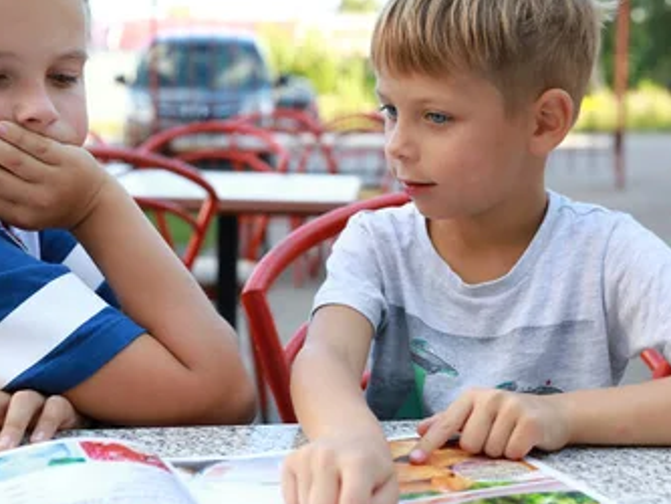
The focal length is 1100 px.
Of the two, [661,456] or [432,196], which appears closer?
[661,456]

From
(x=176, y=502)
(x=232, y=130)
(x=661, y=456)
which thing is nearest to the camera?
(x=176, y=502)

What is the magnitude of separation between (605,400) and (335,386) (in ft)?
0.81

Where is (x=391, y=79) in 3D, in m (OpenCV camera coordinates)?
(0.07, -0.20, 1.31)

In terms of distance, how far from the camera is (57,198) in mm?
1181

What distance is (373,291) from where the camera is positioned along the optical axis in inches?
52.0

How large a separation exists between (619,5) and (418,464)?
0.96 metres

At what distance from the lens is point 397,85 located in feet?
4.28

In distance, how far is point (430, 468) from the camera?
891 mm

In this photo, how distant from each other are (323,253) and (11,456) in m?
4.86

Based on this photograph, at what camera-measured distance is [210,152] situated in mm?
4581

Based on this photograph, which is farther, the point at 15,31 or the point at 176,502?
the point at 15,31

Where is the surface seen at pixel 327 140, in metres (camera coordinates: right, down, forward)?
(-0.05, -0.64, 6.26)

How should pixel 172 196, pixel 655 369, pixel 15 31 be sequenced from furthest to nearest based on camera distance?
pixel 172 196, pixel 655 369, pixel 15 31

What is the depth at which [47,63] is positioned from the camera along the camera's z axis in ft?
3.81

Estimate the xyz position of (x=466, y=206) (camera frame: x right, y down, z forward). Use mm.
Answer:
(155, -54, 1310)

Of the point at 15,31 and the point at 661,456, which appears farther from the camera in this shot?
the point at 15,31

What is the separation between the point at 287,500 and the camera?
2.59ft

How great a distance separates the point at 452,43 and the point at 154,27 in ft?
21.3

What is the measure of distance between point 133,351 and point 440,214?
0.43 m

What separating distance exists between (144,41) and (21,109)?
8.00m

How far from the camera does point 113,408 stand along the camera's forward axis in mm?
1049

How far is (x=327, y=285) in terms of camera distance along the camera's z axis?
1313 mm
